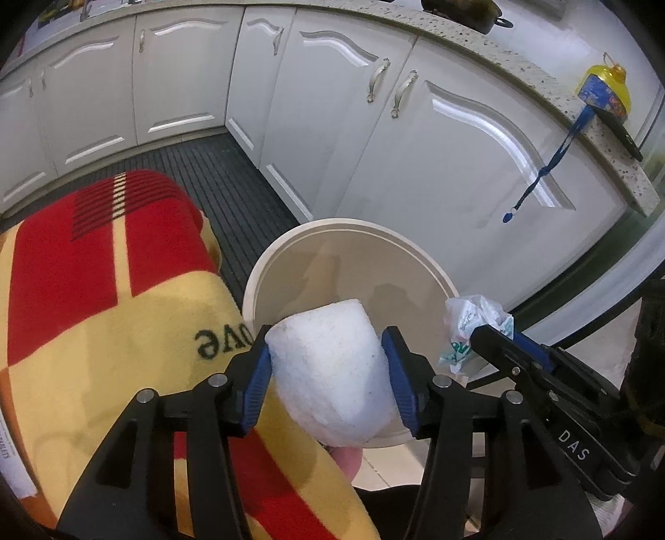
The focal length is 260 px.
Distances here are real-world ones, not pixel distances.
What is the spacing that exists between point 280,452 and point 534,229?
1.380ft

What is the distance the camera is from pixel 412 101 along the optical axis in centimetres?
37.2

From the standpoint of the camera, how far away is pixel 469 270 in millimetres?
420

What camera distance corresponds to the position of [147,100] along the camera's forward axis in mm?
709

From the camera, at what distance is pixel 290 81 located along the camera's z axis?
23.47 inches

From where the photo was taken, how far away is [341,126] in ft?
1.745

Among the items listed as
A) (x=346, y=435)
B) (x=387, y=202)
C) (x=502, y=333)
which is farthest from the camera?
(x=387, y=202)

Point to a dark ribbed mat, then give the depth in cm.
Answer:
[208, 174], 93.0 cm

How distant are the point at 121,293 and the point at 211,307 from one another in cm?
6.5

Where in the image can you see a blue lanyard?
(540, 174)

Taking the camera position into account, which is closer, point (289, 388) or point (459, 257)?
point (289, 388)

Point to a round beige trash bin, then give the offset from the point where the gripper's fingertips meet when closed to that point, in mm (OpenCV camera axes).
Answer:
(291,245), offset (-42, -65, 155)

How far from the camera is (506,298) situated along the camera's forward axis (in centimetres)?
37.3

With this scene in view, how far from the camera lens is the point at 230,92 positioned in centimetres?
92.2

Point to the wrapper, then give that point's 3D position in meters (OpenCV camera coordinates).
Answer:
(474, 315), at (0.097, 0.029, 0.149)

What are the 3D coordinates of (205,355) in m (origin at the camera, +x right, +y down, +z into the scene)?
(-0.069, 0.047, 0.125)

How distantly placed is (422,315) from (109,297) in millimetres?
369

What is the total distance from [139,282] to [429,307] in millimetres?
341

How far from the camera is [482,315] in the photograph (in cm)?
14.7

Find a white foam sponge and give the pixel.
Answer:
[333, 374]

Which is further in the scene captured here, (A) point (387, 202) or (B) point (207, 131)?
(B) point (207, 131)

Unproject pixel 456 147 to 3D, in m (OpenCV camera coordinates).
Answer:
(0.212, -0.207, 0.352)
